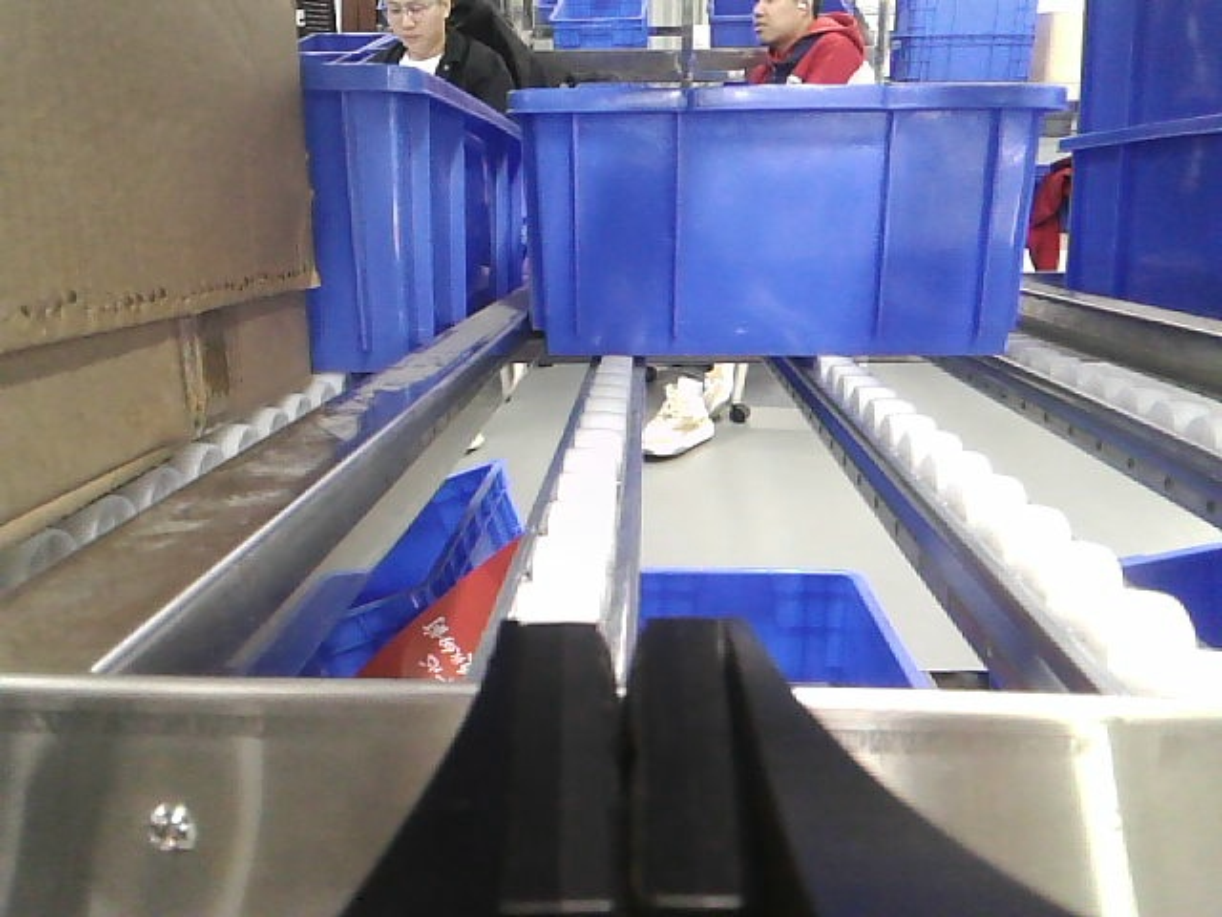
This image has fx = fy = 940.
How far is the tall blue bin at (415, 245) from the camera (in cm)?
54.7
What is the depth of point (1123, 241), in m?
0.88
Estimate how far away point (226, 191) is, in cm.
41.6
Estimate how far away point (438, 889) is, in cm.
7.1
